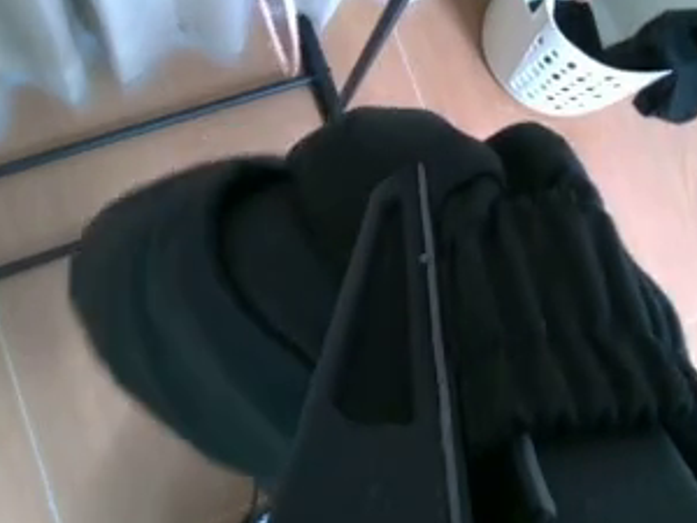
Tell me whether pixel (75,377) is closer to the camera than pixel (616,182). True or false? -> true
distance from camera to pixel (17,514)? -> 4.1 ft.
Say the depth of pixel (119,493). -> Pixel (119,493) sits about 4.2 ft away.
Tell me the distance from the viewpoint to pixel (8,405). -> 4.2 ft from the camera.
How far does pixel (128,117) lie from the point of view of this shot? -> About 4.5 ft.
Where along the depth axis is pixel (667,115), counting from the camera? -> The camera is 4.4 ft from pixel (667,115).
